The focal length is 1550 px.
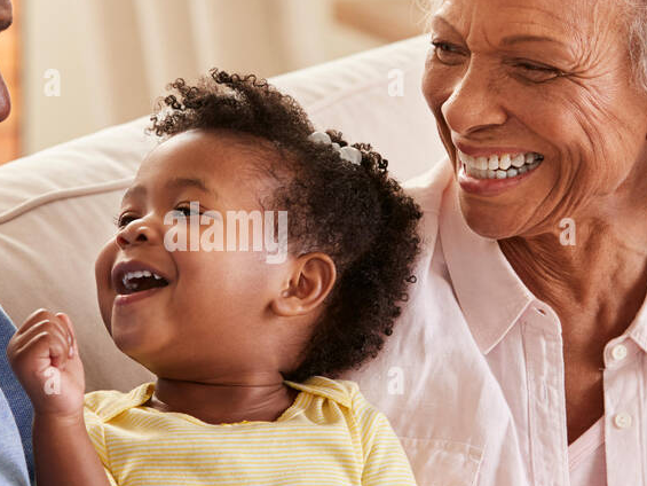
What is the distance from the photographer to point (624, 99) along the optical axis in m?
1.55

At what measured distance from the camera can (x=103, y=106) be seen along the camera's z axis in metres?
4.49

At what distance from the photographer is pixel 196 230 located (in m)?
1.42

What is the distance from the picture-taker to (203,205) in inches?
56.3

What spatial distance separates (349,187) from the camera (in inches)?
60.0

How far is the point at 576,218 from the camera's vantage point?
162 centimetres

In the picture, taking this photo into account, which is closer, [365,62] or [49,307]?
[49,307]

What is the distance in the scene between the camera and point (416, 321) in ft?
5.11

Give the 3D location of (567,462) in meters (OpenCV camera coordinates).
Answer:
(0.24, 0.22, 1.54)

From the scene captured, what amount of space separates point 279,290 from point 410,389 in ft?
0.59

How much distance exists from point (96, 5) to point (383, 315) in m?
3.08

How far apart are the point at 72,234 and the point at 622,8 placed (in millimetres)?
595

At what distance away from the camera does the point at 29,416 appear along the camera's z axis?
140cm

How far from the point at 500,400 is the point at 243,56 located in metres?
2.15

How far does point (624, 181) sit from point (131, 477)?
614 millimetres

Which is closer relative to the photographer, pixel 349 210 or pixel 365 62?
pixel 349 210

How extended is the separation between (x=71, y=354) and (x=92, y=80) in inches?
157

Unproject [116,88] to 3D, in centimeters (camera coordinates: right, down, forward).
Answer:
(-59, -44, 437)

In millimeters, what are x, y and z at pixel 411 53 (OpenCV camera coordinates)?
(107, -232, 1915)

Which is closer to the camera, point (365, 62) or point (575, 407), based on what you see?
point (575, 407)

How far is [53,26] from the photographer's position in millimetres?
5357
